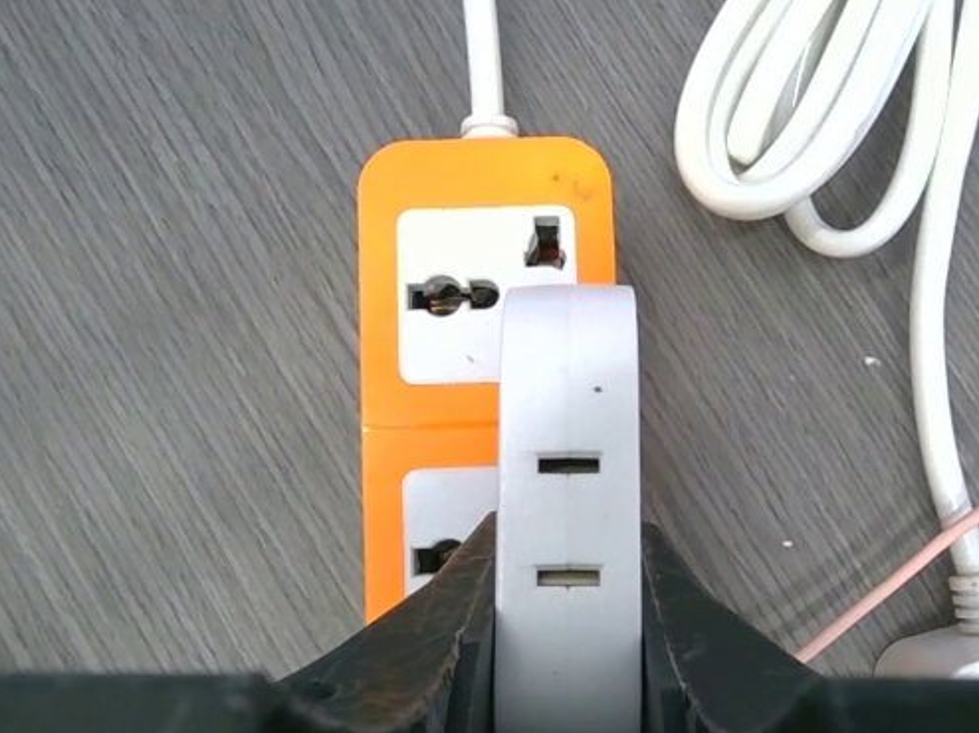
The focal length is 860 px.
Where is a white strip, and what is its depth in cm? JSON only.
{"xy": [569, 510], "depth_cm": 10.3}
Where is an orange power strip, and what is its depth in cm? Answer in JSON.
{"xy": [429, 177], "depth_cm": 16.3}
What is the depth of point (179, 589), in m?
0.185
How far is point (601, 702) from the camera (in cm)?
10.2
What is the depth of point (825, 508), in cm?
19.0
